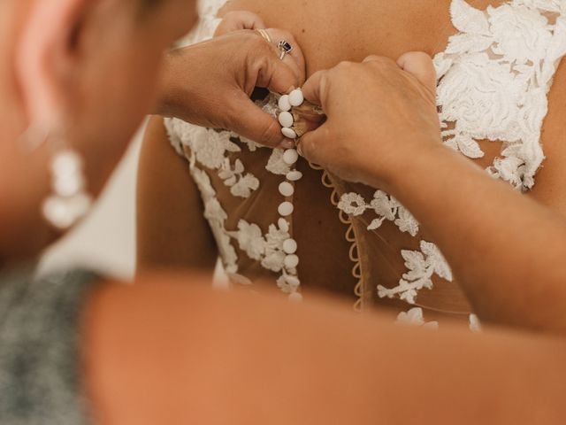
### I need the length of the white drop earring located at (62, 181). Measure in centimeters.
Roughly 4 centimetres

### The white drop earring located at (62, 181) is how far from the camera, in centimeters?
Roughly 47 centimetres

